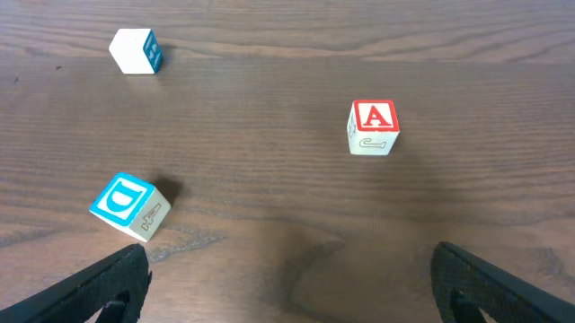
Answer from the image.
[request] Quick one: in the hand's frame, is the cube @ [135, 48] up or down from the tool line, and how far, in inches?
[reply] 2.2 inches up.
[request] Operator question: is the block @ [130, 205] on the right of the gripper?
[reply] No.
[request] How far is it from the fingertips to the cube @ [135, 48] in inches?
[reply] 9.6 inches.
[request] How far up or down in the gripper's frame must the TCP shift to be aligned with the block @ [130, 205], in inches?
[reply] 1.0 inches down.
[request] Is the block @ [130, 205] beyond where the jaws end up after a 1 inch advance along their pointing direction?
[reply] Yes.
